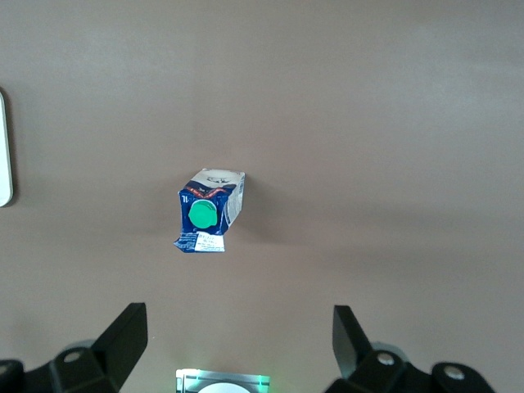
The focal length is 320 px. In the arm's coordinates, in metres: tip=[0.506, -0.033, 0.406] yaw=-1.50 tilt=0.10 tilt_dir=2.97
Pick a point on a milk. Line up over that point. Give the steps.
Milk: pixel (209, 214)
Spot straight below the gripper: (260, 183)
Offset right in the image ≈ -0.056 m
Offset up in the image ≈ -0.003 m
Image right, in the arm's axes = (cos(yaw), sin(yaw)) = (cos(-1.50), sin(-1.50)) = (0.071, -0.997)
Image up, in the arm's axes = (-sin(yaw), cos(yaw)) = (0.997, 0.071)
Move = offset right · image right + offset up · image up = -0.056 · (0.071, -0.997) + (-0.003) · (0.997, 0.071) = (-0.007, 0.056) m
New position = tip + move = (0.506, -0.033) + (-0.007, 0.056) = (0.499, 0.023) m
Length of the move = √((-0.007)² + 0.056²) = 0.056 m
Already lined up (within 0.02 m)? 0.056 ≥ 0.02, so no
